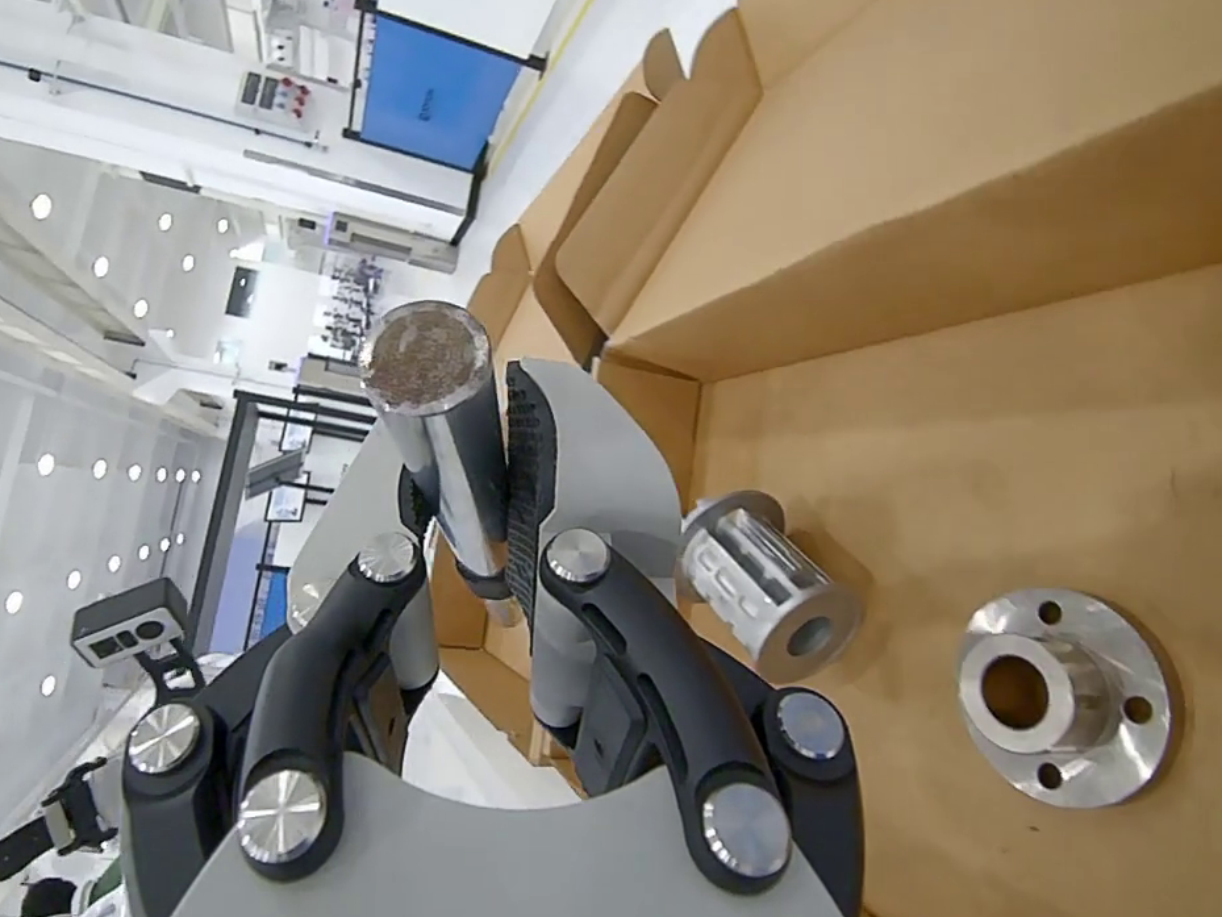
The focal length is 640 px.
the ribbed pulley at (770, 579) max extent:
7.5 cm.
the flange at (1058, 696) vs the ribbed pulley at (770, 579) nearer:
The flange.
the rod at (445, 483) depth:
10.1 cm.
